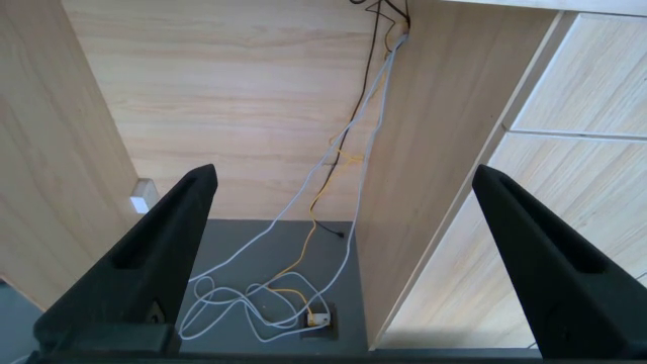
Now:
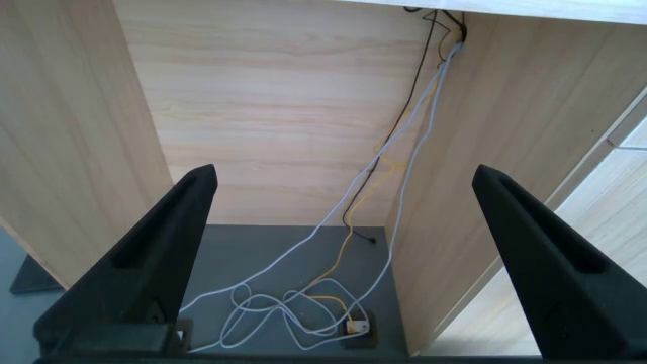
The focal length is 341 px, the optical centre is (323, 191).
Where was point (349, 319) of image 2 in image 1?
[309, 311]
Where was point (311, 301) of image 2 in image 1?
[274, 294]
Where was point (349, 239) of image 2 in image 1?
[313, 233]
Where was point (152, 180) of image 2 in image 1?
[110, 172]
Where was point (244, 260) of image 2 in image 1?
[210, 253]
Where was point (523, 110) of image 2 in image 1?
[447, 98]
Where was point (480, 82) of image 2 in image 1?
[419, 72]
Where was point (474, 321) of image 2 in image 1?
[419, 311]
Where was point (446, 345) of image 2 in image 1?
[399, 337]
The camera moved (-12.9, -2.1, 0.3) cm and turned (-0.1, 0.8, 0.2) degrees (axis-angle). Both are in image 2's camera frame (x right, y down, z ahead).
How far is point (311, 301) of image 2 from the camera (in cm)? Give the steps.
In image 1: (274, 294)
Lens distortion: small
With the camera's turn undone = (274, 294) rotated by (0.1, -0.8, -0.2) degrees = (270, 294)
Parallax in x = 270 - 311 = -41 px
Pixels from centre = 270 - 323 = -53 px
Depth = (focal length · move right - pixels from centre · move ahead) / parallax = (341 · (-12.9) - (-53) · 0.3) / (-41) = (-4398.9 - (-15.9)) / (-41) = -4383 / (-41) = 106.9 cm
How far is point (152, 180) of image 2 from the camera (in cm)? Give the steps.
In image 1: (110, 172)
Lens distortion: small
With the camera's turn undone = (110, 172) rotated by (0.1, -0.8, -0.2) degrees = (103, 172)
Parallax in x = 103 - 152 = -49 px
Pixels from centre = 103 - 323 = -220 px
Depth = (focal length · move right - pixels from centre · move ahead) / parallax = (341 · (-12.9) - (-220) · 0.3) / (-49) = (-4398.9 - (-66)) / (-49) = -4332.9 / (-49) = 88.4 cm
